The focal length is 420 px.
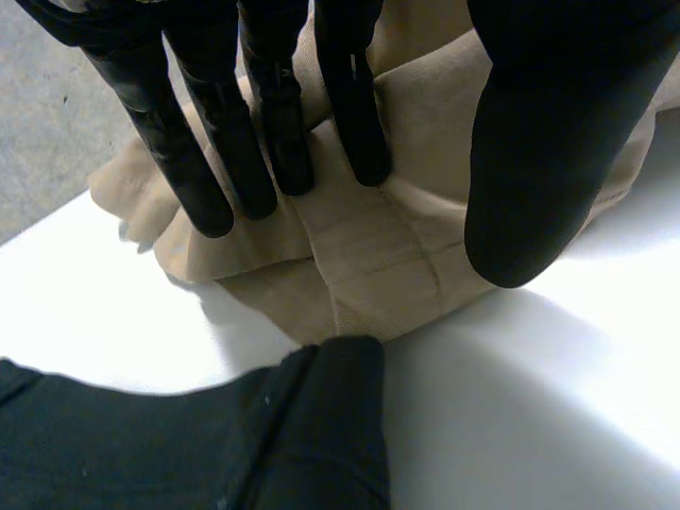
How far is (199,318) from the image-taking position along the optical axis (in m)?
0.285

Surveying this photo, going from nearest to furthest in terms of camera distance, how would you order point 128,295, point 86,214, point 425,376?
point 425,376, point 128,295, point 86,214

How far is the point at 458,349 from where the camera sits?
0.725ft

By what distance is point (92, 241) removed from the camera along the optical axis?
391 mm

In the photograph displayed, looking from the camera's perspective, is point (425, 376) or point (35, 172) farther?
point (35, 172)

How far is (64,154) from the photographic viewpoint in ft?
1.723

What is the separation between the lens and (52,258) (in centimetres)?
39.1

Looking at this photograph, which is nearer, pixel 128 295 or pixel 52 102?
pixel 128 295

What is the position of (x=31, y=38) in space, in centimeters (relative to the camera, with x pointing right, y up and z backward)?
(-35.5, 25.2, -47.4)

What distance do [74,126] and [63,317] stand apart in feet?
1.029

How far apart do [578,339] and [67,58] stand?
0.602 metres

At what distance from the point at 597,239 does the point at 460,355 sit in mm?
114

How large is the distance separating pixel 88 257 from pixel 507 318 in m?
0.352

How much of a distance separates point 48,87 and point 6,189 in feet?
0.443

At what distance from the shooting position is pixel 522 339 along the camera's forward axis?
0.216 m

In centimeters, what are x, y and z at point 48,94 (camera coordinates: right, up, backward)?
(-35.3, 19.9, -49.8)

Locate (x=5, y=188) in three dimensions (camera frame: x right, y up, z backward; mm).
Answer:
(-412, 86, -508)

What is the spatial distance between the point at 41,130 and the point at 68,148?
3.3 centimetres

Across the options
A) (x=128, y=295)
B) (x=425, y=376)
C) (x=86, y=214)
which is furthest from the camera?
(x=86, y=214)

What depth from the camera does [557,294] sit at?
0.752 feet

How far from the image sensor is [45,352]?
11.80 inches

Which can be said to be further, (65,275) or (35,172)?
(35,172)

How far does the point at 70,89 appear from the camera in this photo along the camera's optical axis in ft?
1.665
